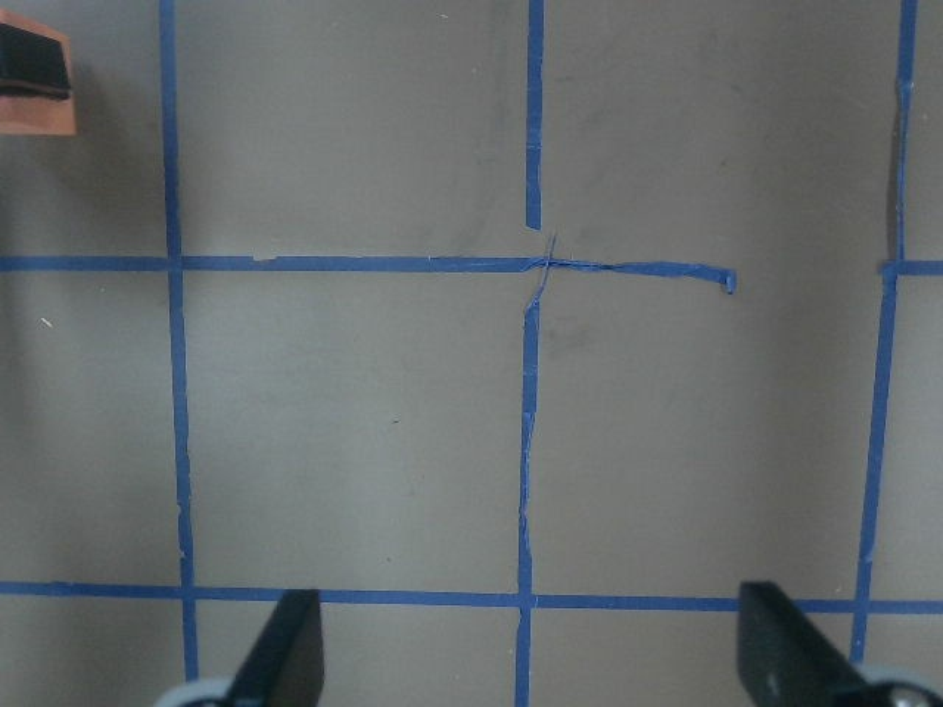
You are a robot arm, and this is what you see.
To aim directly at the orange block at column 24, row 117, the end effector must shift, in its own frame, up.
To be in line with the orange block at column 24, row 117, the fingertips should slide 267 mm left.
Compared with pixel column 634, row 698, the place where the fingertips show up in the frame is higher.
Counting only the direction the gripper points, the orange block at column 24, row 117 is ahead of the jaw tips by 237 mm.
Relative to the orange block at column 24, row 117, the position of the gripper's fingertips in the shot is lower.
